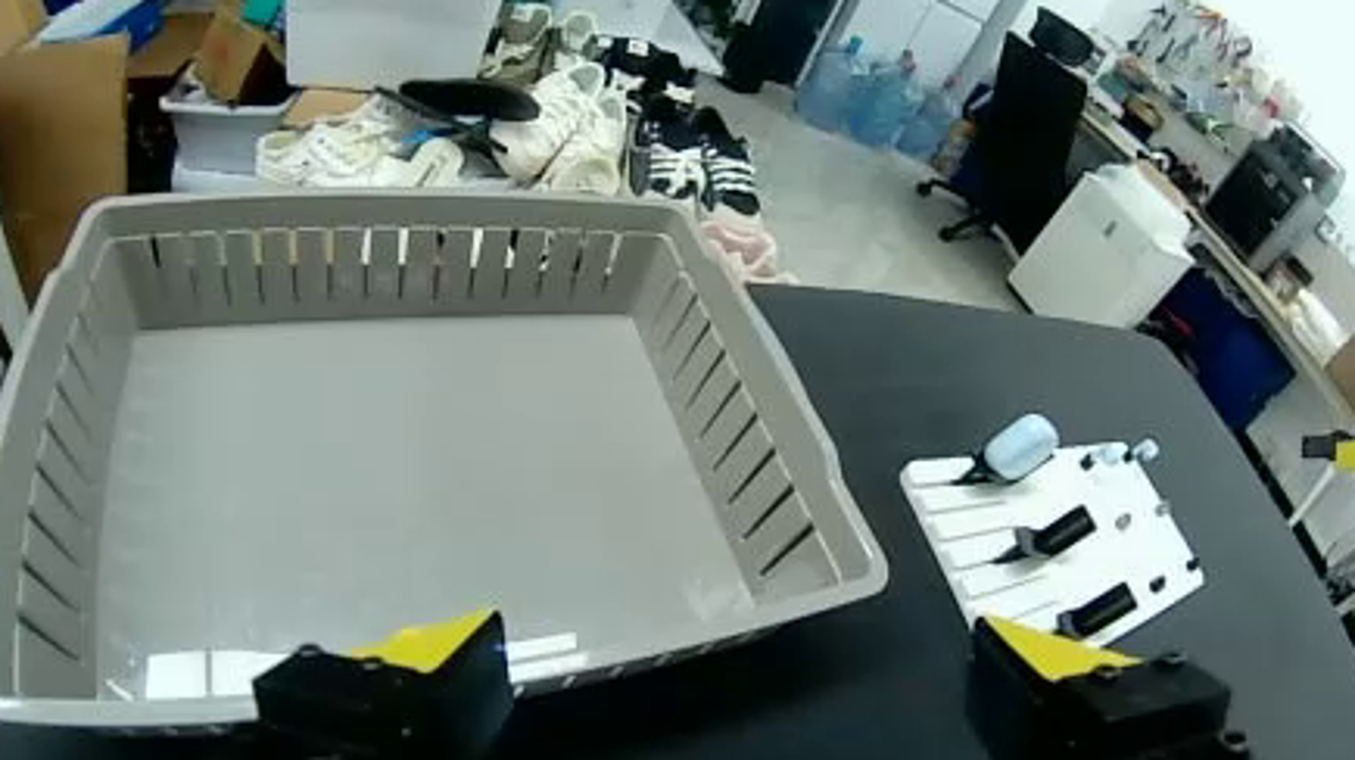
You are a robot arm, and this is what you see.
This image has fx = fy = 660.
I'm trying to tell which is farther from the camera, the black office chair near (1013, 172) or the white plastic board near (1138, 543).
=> the black office chair
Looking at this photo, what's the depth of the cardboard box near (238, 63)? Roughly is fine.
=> 1012 millimetres
